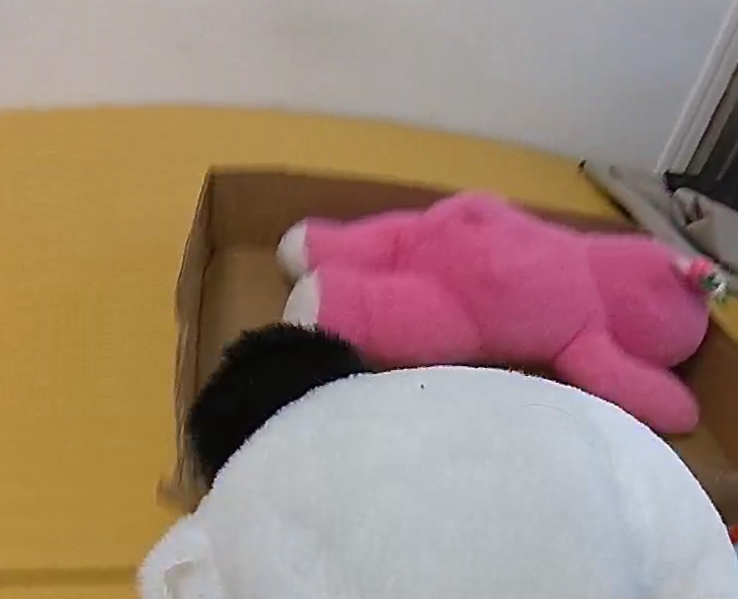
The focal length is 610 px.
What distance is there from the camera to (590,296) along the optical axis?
456 millimetres

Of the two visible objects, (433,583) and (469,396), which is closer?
(433,583)

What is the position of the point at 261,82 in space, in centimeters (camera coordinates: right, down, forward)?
(-17.6, -35.3, 92.2)

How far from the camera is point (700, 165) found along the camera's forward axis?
1.120m

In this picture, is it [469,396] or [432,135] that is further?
[432,135]

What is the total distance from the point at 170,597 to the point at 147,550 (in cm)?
22.6

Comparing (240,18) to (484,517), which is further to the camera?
(240,18)

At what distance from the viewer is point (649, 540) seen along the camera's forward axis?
98 millimetres

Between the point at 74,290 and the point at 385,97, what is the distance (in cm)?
65.5

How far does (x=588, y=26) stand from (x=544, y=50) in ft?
0.308

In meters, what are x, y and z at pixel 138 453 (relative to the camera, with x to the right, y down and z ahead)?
(-0.146, 0.088, 0.352)

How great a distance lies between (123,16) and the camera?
801mm

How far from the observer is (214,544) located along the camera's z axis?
102 millimetres

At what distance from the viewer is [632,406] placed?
1.438 feet

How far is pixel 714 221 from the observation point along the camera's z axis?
79.1cm

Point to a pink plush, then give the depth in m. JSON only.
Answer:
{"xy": [501, 303], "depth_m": 0.427}

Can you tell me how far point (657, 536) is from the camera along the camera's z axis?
0.328ft

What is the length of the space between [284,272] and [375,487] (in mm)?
441
